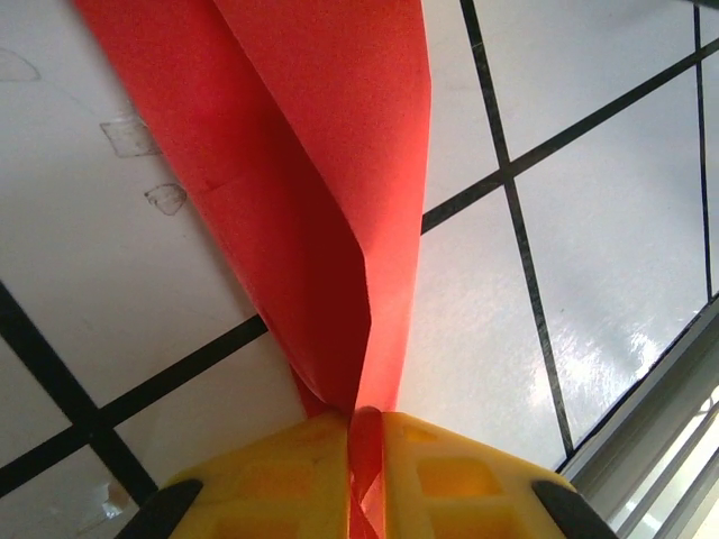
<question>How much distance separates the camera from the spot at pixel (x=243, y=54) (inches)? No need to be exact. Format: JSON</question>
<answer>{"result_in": 3}</answer>
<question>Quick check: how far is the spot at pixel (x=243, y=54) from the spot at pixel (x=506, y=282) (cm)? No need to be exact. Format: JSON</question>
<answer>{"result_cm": 8}</answer>
